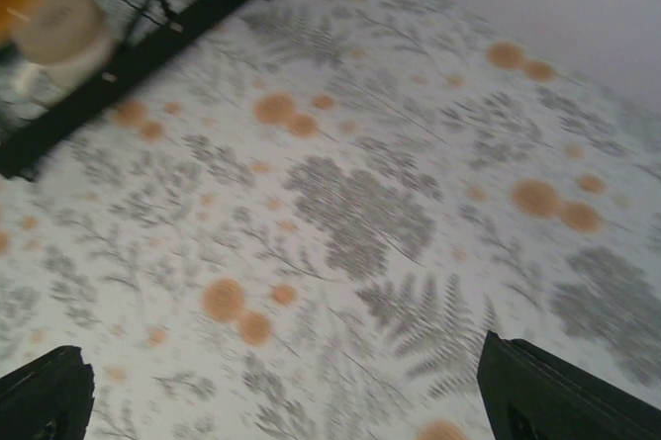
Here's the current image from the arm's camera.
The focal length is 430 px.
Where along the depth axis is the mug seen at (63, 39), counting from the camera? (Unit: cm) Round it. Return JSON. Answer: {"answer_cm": 41}
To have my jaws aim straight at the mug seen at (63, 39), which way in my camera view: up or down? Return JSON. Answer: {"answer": "up"}
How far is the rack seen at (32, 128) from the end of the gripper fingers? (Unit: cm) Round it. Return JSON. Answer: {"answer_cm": 45}
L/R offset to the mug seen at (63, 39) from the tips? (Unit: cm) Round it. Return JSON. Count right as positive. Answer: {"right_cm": -23}
